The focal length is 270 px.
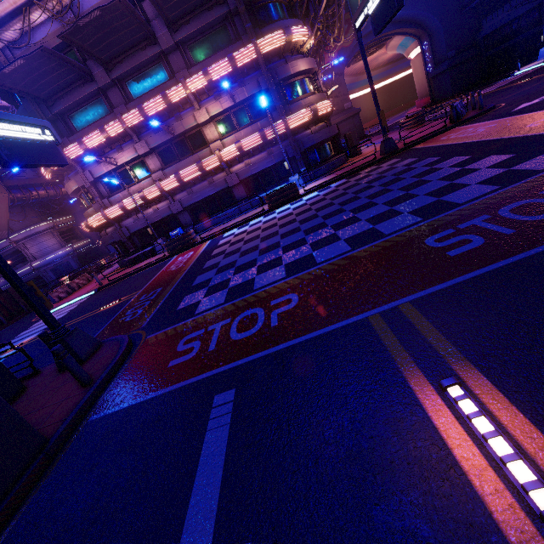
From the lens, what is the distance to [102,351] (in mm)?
7496

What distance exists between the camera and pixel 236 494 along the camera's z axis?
2732 mm

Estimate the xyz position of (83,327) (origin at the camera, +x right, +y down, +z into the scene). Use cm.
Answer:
(-811, 240, 1171)

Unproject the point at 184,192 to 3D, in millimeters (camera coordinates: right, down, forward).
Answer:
(-6848, -6186, 21172)

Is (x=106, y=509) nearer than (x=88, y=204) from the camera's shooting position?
Yes

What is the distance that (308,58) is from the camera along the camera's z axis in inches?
757

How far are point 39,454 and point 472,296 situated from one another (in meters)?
7.11

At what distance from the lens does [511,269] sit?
12.6ft

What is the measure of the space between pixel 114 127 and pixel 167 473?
72.3 feet

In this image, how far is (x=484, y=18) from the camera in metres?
33.3

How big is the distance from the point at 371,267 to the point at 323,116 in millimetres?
18862

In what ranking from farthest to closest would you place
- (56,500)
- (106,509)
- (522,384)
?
(56,500), (106,509), (522,384)

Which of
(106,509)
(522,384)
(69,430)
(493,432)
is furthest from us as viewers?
(69,430)

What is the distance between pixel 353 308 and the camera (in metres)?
4.65

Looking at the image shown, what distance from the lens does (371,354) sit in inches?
141

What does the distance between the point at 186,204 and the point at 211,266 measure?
11936mm

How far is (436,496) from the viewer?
2.07m

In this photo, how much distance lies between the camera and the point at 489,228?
502 cm

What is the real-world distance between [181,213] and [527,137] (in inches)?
811

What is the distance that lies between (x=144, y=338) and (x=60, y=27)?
22413mm

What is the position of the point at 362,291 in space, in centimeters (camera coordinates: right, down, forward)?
(165, 36, 496)

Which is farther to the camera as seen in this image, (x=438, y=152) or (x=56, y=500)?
(x=438, y=152)
